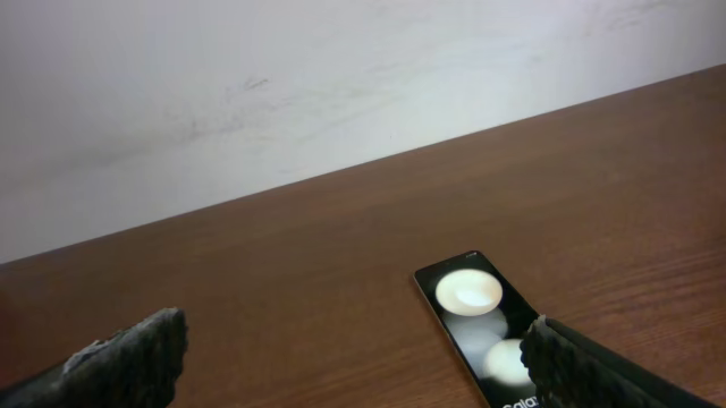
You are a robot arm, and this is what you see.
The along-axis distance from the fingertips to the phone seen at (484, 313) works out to 6 in.
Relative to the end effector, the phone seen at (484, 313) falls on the right.
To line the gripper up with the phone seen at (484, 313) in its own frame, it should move 4 in right and 5 in down.
